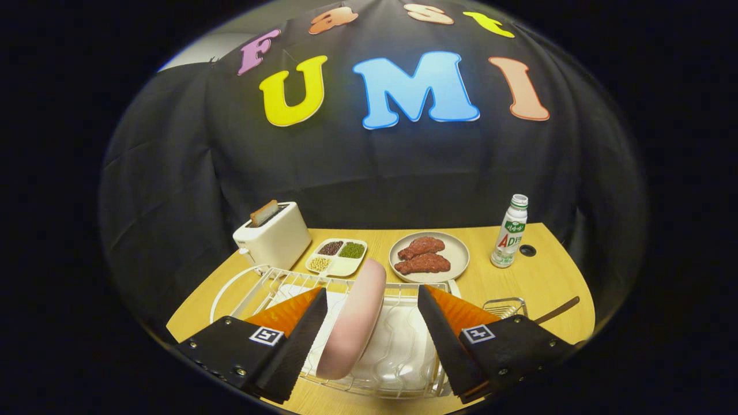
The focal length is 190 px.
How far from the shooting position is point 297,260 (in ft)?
1.72

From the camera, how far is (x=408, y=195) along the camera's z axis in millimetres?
589

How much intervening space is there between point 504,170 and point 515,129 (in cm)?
16.2

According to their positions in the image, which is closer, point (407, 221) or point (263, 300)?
point (263, 300)

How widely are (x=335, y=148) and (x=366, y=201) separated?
0.23 metres

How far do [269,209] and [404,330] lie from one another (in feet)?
1.57

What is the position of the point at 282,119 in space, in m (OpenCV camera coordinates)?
(-0.333, -0.396, 0.538)

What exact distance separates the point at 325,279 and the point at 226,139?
83.2cm

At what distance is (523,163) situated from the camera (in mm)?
442

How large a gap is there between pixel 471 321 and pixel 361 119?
1.954ft

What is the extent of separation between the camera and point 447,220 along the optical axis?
0.59 metres

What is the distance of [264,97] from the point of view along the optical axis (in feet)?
1.63

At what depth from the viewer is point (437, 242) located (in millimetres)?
483

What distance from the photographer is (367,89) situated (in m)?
0.46

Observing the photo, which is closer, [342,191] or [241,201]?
[342,191]

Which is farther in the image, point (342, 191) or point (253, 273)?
point (342, 191)

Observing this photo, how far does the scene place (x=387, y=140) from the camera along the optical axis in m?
0.53

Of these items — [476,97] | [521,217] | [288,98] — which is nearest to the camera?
[521,217]

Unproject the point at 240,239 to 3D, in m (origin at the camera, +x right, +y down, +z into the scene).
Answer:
(-0.327, 0.068, 0.374)

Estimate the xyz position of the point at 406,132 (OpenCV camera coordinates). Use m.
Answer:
(0.091, -0.276, 0.501)

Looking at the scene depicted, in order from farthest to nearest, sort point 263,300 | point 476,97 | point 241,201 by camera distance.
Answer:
point 241,201, point 476,97, point 263,300

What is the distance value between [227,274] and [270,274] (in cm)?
29.9

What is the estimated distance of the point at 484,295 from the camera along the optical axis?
29.8 cm
